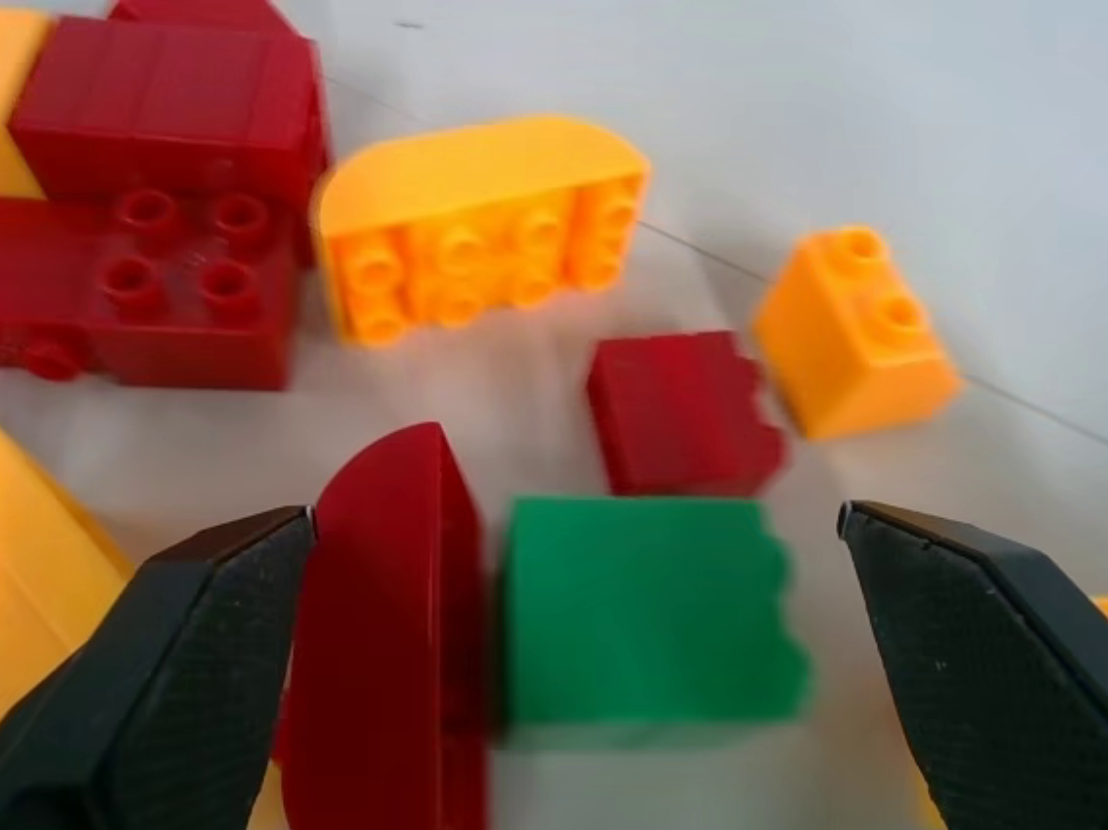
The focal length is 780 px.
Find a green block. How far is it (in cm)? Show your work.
Position in the image: (645, 639)
Opposite edges: (505, 622), (782, 622)
Apparent span = 782 - 505 = 277 px
Real span ~ 3.6 cm
Distance = focal length * real span / apparent span = 780 * 3.6 / 277 = 10.1 cm
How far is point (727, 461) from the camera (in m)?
0.12
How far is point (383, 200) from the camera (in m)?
0.12
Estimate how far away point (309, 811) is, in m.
0.09
